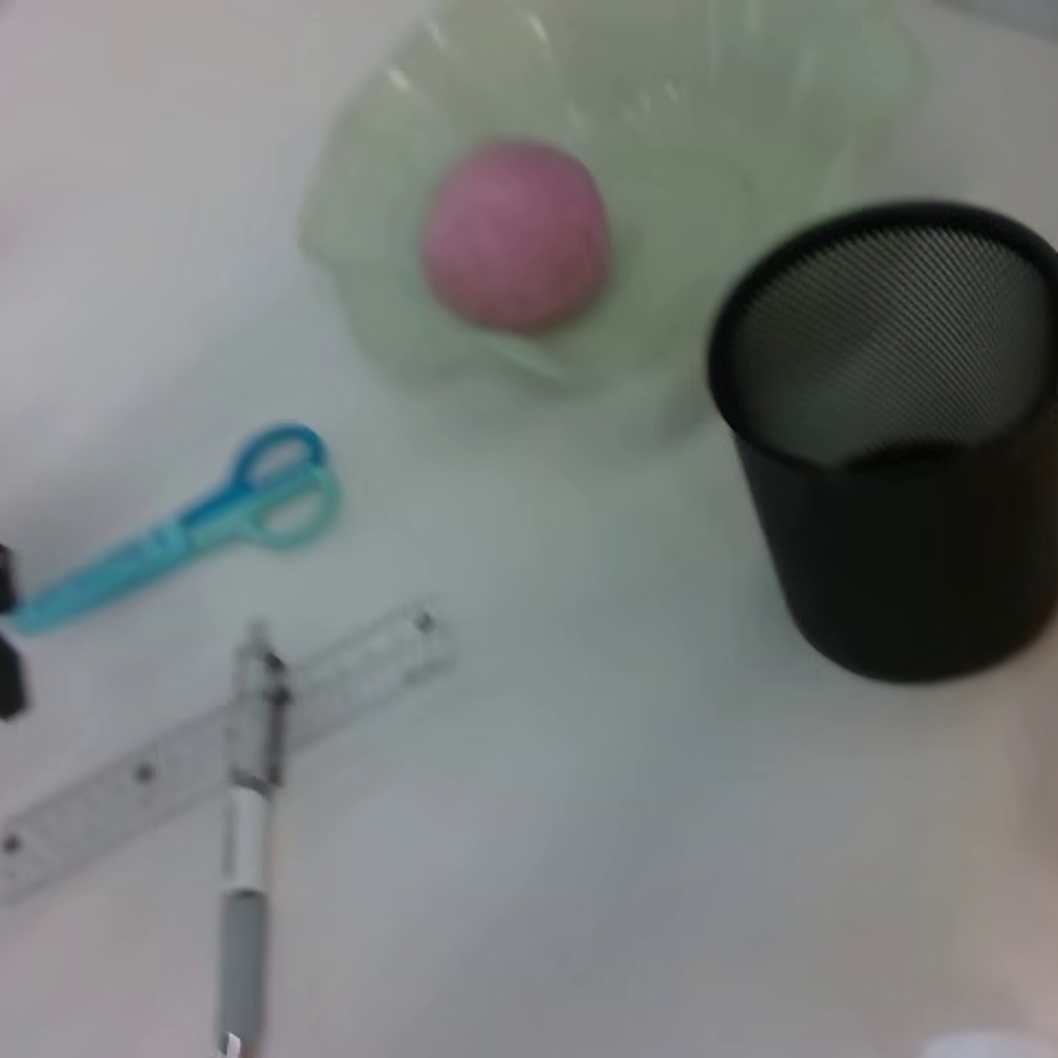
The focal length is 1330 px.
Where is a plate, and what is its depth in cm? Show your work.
Location: (754, 87)
Opposite edges: (305, 200), (851, 200)
Size in the image = 851 - 305 = 546 px
Physical size: about 19.0 cm
Distance from the camera = focal length * physical size / size in the image = 1330 * 19.0 / 546 = 46.3 cm
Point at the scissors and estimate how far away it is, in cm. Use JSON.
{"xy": [184, 530], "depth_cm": 46.3}
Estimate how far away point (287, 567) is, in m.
0.450
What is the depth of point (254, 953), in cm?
36.7
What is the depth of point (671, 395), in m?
0.444
